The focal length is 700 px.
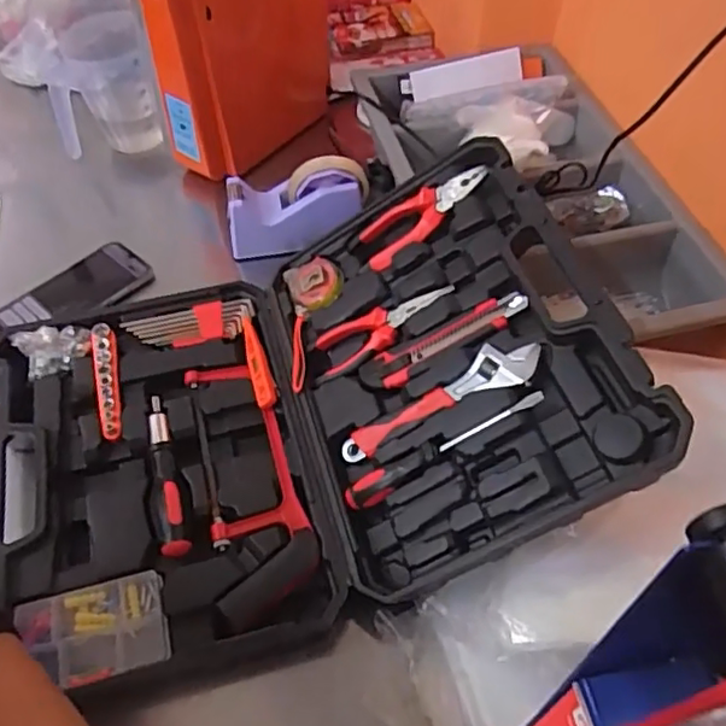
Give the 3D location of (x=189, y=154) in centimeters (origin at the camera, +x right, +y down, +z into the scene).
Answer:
(-22.0, -26.4, 88.5)

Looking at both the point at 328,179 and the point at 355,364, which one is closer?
the point at 355,364

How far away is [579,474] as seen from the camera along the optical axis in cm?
52.9

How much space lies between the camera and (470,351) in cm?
60.0

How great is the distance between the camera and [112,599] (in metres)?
0.556

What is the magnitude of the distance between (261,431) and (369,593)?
7.60 inches

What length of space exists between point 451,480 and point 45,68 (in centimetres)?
83.5

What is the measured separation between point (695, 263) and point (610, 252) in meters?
0.094

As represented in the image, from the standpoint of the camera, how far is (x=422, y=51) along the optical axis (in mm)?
1064

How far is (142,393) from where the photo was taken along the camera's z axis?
2.211 feet

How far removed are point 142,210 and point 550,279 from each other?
0.580 meters

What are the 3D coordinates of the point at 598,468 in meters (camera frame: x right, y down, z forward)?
(0.176, 0.079, 0.520)

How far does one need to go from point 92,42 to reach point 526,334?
0.782m

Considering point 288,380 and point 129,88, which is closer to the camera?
point 288,380

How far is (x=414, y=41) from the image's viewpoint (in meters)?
1.060

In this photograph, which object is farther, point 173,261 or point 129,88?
point 173,261

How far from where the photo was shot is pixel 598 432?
520 mm

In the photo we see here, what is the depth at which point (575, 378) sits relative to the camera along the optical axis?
0.551 meters

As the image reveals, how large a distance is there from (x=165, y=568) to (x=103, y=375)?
203mm

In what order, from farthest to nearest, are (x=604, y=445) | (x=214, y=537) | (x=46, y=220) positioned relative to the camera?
(x=46, y=220) → (x=214, y=537) → (x=604, y=445)

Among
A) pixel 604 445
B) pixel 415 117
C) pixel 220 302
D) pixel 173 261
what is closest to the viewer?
pixel 604 445

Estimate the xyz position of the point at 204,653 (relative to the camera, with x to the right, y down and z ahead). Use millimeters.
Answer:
(-120, 219, 526)

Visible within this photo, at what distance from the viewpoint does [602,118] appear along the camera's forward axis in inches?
34.07
